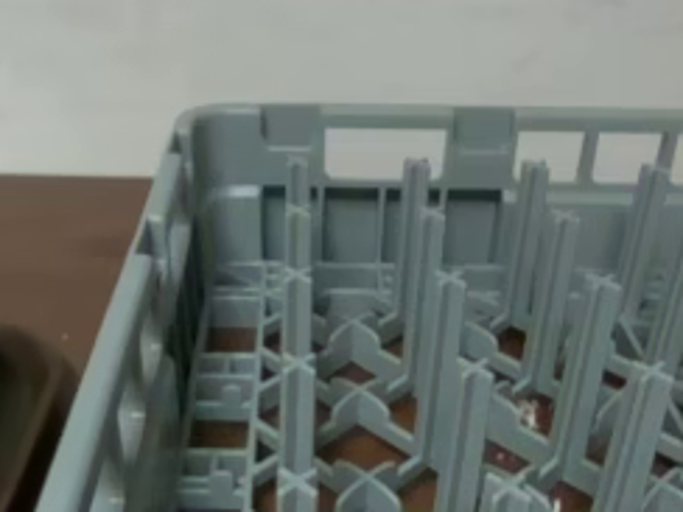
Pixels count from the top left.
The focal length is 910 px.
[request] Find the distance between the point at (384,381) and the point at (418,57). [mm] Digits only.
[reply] 258
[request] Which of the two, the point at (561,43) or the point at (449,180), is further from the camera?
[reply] point at (561,43)
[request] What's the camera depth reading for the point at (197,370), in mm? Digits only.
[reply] 393
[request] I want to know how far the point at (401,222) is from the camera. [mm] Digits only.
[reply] 437
